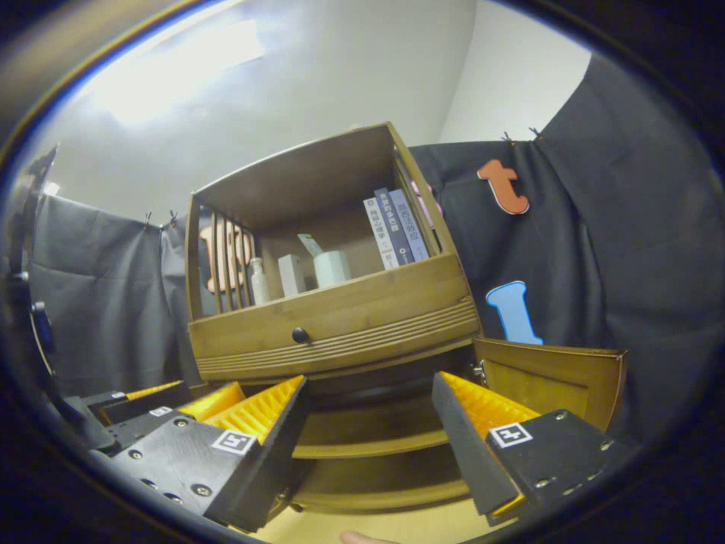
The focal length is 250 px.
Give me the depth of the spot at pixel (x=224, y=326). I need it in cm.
41.2 cm

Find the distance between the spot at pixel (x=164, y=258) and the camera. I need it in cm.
78.8 cm

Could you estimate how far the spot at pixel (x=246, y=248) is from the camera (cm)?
83.8 cm

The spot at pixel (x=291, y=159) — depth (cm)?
59.4 cm

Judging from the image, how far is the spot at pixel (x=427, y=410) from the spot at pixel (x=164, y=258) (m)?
1.182 m

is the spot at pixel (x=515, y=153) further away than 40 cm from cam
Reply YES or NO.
YES

